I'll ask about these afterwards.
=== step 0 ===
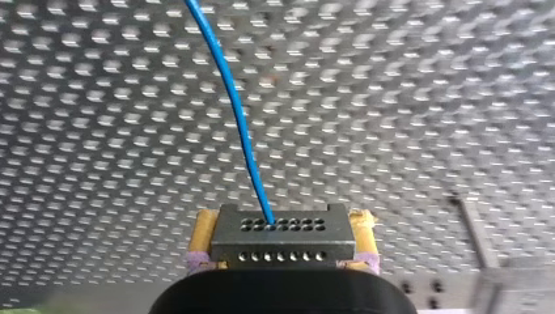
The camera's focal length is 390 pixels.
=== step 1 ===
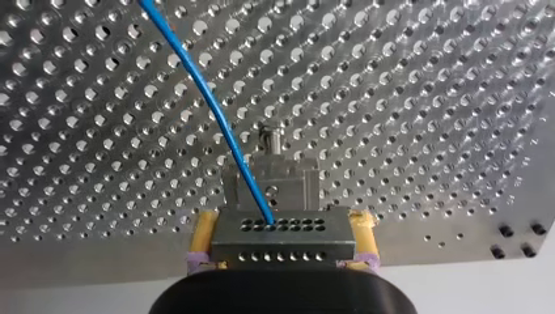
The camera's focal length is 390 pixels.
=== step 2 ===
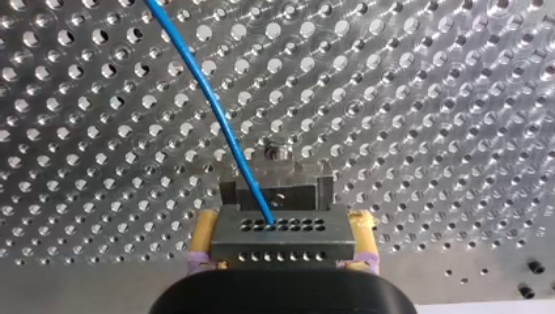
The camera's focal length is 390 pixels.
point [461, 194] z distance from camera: 30 centimeters
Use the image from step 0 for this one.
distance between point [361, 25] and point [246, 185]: 14 centimeters
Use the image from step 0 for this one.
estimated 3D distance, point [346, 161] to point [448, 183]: 7 centimeters
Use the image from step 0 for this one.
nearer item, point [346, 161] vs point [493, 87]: point [493, 87]
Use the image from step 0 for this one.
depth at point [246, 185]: 29 centimeters
